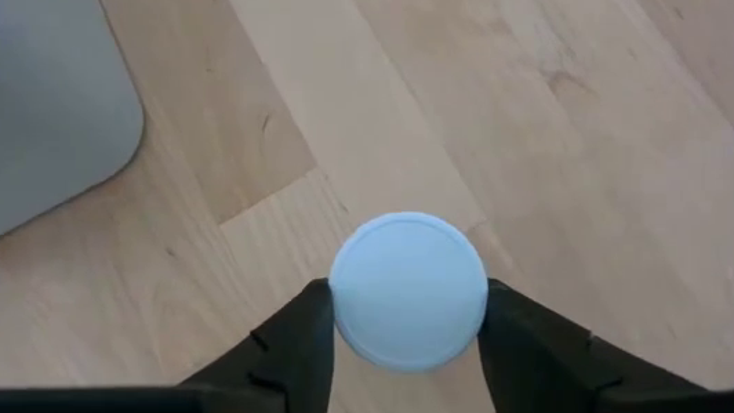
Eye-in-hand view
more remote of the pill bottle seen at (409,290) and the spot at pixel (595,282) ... the spot at pixel (595,282)
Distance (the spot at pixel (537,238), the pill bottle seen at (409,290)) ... 8.8 centimetres
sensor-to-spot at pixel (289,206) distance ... 17.6 centimetres
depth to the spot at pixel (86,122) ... 15.1 centimetres
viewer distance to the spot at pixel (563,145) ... 16.8 centimetres
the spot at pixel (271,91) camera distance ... 18.6 centimetres
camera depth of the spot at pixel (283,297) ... 17.0 centimetres
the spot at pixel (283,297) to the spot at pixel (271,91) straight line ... 8.5 centimetres
